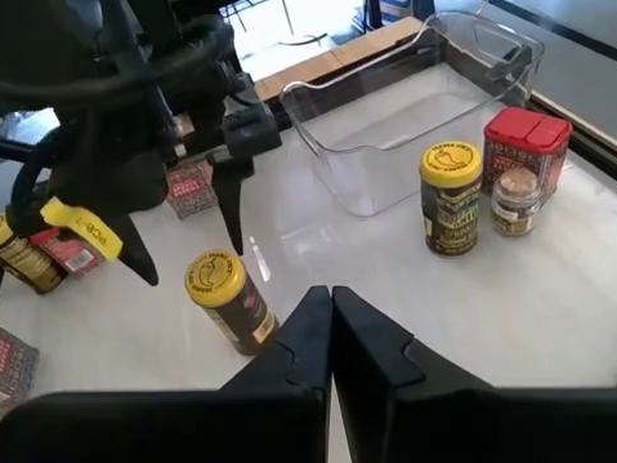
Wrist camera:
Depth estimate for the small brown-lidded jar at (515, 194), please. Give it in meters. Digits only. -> 0.374
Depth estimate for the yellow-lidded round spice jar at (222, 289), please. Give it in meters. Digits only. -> 0.326
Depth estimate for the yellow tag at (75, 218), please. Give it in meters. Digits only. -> 0.257
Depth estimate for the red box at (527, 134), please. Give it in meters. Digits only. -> 0.379
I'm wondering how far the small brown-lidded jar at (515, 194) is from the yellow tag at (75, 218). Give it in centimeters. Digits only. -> 35.5
